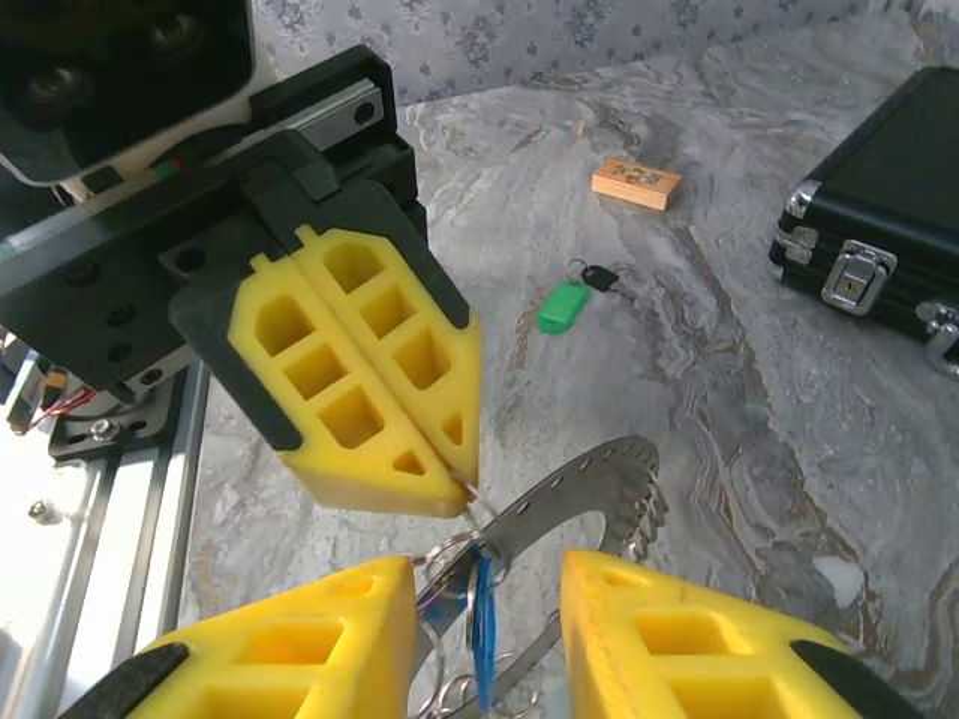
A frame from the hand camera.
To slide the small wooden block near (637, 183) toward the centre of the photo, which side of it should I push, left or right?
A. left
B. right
B. right
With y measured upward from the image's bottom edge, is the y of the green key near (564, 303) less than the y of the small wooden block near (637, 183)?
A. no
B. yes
B. yes
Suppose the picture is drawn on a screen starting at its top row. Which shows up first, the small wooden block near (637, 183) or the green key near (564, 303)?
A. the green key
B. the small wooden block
B. the small wooden block
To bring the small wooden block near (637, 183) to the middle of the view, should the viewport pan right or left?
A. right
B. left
A. right
